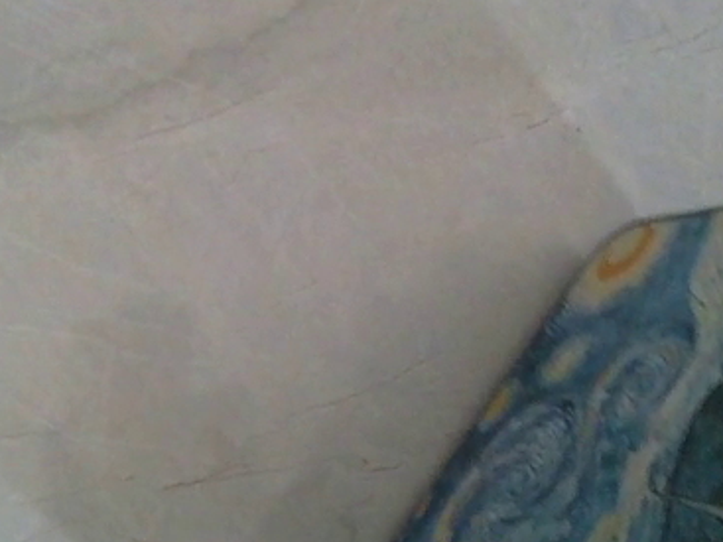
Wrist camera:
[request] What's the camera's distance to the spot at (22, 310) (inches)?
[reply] 7.9 inches
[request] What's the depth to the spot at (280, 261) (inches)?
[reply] 8.8 inches
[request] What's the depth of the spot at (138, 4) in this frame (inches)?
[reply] 8.6 inches
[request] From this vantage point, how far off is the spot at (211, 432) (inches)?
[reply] 8.4 inches
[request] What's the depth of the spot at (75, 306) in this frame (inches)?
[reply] 8.1 inches
